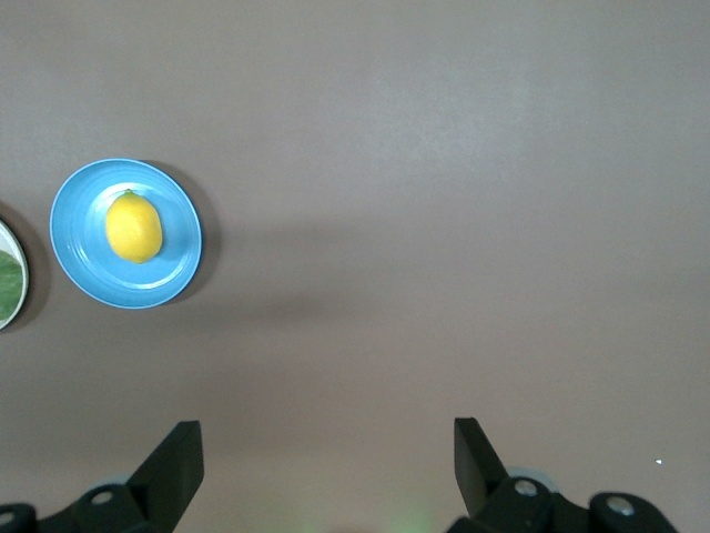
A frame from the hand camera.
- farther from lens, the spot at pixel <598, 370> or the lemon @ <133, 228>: The spot at pixel <598, 370>
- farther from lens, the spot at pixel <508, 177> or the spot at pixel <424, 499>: The spot at pixel <424, 499>
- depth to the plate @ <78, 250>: 565 mm
